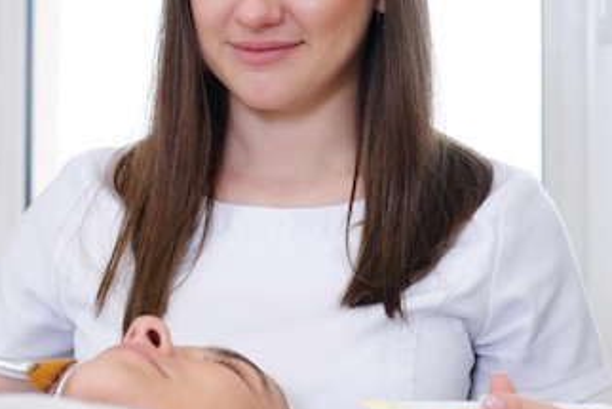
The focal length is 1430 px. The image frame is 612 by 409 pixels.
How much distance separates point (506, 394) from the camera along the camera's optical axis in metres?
1.19

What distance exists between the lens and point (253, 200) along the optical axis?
62.3 inches

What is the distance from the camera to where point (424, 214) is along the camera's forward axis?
60.7 inches

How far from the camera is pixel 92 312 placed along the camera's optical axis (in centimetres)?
158

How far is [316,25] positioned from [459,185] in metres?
0.25

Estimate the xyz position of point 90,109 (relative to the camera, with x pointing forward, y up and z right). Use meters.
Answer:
(2.35, 0.16, -0.36)

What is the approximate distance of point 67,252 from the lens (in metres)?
1.61

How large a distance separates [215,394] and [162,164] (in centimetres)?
44

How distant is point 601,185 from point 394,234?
0.70 metres

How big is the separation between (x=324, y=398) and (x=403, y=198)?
23 cm

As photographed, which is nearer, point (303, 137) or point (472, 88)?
point (303, 137)

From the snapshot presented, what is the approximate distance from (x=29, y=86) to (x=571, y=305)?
110 centimetres

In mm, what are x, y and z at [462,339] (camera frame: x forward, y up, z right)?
(1532, -142, 165)

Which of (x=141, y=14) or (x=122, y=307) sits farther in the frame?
(x=141, y=14)

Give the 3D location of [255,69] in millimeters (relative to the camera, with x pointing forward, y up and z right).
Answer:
(1481, 140, -52)

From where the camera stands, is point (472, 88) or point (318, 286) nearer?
point (318, 286)

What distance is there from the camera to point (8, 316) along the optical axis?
163 centimetres

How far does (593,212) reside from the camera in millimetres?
2119

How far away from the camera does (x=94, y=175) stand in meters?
1.66

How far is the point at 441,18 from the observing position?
7.20 ft

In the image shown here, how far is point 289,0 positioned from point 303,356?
1.19ft
